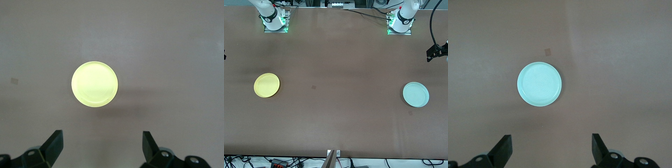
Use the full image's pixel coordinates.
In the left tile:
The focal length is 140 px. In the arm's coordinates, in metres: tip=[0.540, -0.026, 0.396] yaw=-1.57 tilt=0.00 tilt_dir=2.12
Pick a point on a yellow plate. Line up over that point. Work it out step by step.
Yellow plate: pixel (94, 84)
Going straight down, the gripper lands at: (109, 87)
Offset right in the image: about -0.061 m
Offset up in the image: about 0.015 m
Image right, in the arm's axes = (cos(yaw), sin(yaw)) = (cos(-1.57), sin(-1.57)) = (0.001, -1.000)
Image up, in the arm's axes = (-sin(yaw), cos(yaw)) = (1.000, 0.001)
Move = offset right * image right + offset up * image up = -0.061 * (0.001, -1.000) + 0.015 * (1.000, 0.001) = (0.015, 0.061) m
Goal = tip + move = (0.540, -0.026) + (0.015, 0.061) = (0.555, 0.035) m
Distance to move = sqrt(0.015^2 + 0.061^2) = 0.063 m
Already lined up (within 0.02 m)? 0.063 >= 0.02, so no
